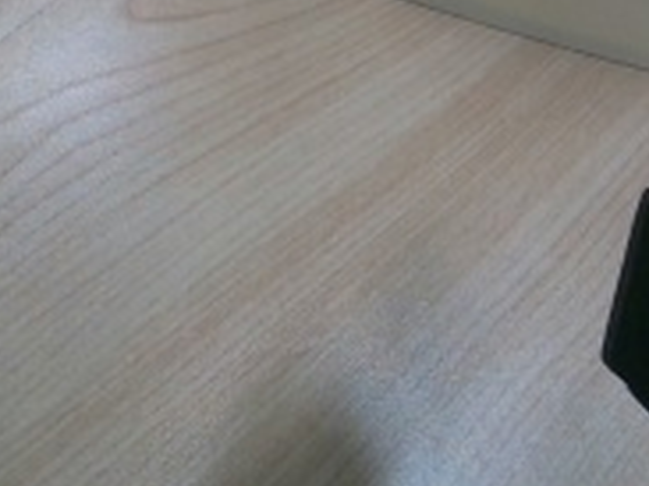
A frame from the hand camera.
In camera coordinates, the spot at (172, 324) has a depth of 4.4 inches.
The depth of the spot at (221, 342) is 4.5 inches.
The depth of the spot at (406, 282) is 5.3 inches.
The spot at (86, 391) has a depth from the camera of 4.0 inches.
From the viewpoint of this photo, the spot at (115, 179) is 4.6 inches away.
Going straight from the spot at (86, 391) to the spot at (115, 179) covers 1.3 inches.
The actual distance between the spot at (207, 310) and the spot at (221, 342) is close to 0.2 inches.
